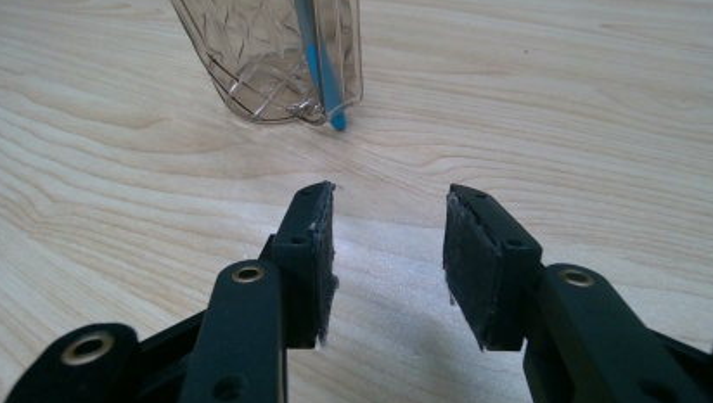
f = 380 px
Q1. Is it the spot at (679, 25) or the spot at (59, 313) that's farther from the camera? Answer in a sentence.
A1. The spot at (679, 25) is the more distant one.

Q2. Is it the spot at (18, 153) or the spot at (507, 127) that's farther from the camera? Answer in a sentence.
A2. The spot at (18, 153) is the more distant one.

Q3. Is it the spot at (514, 95) or the spot at (341, 312) that's farther from the camera? Answer in a sentence.
A3. The spot at (514, 95) is the more distant one.

Q4. how far is the spot at (341, 312) from the spot at (18, 153) in real life
(Unit: millimetres) Tell me briefly.
A4. Somewhere around 204 mm.

